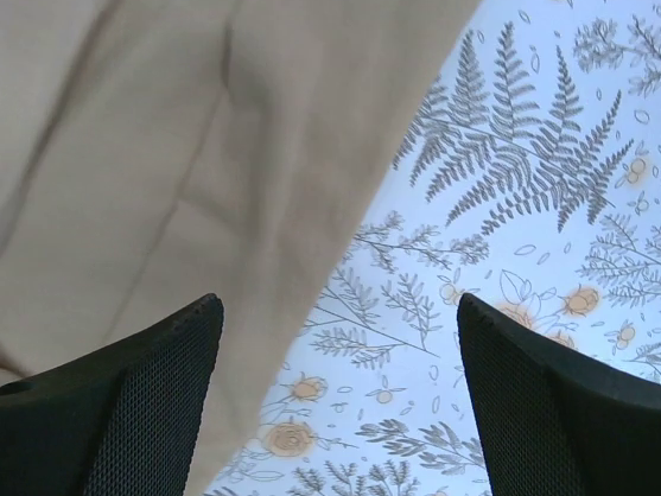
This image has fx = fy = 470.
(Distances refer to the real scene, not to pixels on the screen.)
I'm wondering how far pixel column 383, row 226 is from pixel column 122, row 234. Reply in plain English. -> Close to 13.0 centimeters.
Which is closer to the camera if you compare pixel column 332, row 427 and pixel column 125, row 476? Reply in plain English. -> Pixel column 125, row 476 is closer.
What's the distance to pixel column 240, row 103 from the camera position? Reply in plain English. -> 21.3 centimeters from the camera.
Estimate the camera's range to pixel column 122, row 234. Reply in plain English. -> 22.9 centimeters or so.
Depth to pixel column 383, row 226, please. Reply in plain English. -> 24.5 centimeters or so.
